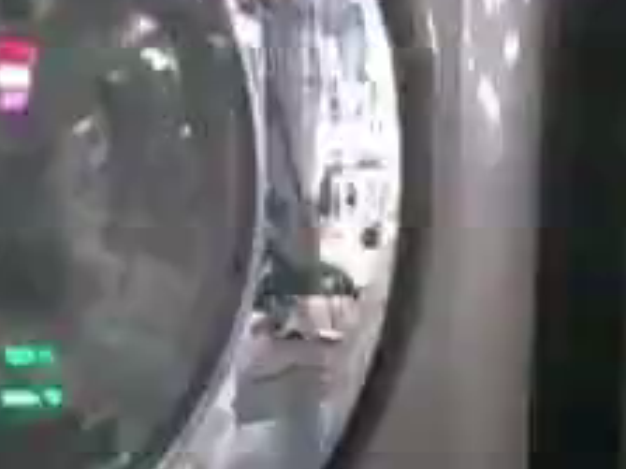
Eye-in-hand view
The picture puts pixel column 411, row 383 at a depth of 52.4 centimetres.
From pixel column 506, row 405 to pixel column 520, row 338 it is 4.0 centimetres.
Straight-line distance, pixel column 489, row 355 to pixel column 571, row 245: 8.0 centimetres.
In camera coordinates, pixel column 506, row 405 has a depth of 52.8 centimetres.
